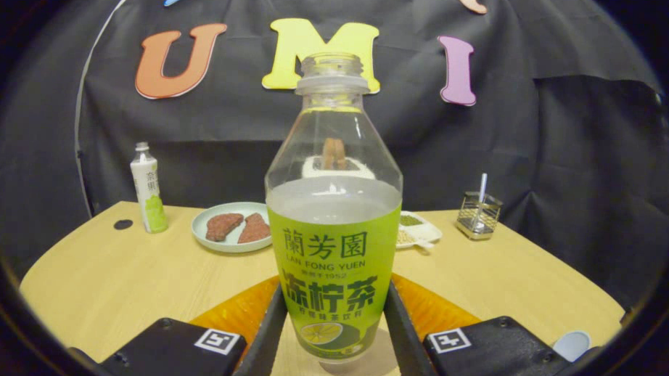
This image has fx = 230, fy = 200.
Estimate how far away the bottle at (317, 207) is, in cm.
9.9
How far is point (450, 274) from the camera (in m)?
0.328
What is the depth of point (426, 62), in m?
0.581
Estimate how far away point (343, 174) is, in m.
0.091
